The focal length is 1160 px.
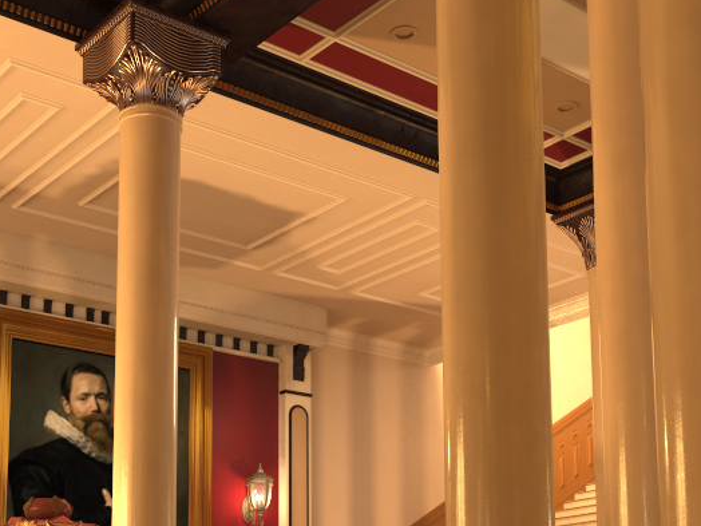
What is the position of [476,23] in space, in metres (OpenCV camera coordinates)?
(0.40, -0.76, 4.04)

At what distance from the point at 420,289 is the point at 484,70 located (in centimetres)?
907

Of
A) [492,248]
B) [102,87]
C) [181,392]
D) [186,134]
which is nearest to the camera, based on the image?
[492,248]

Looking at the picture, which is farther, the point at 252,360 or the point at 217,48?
the point at 252,360

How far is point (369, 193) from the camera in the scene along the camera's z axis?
10561 mm

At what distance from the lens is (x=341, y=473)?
13.8 meters

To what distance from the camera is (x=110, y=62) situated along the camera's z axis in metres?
7.07

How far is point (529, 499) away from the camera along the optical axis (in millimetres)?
3499

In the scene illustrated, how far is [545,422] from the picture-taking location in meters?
3.64

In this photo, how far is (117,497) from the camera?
631 centimetres

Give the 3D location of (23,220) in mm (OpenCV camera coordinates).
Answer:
(-2983, -355, 11003)

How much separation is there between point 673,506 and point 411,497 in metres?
11.7

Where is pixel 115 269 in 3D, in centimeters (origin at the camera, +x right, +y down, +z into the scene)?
(-233, 9, 1188)

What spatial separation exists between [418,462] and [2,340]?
5.68m

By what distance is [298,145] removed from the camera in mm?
9668

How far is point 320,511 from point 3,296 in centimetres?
440

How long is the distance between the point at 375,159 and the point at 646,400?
6003mm

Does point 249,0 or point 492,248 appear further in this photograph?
point 249,0

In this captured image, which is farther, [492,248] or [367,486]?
[367,486]

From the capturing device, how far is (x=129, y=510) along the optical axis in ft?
20.5

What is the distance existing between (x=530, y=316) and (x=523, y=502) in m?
0.60

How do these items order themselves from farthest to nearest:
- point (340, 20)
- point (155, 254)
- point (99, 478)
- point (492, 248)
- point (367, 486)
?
point (367, 486), point (99, 478), point (340, 20), point (155, 254), point (492, 248)

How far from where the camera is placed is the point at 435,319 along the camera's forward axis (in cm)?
1399
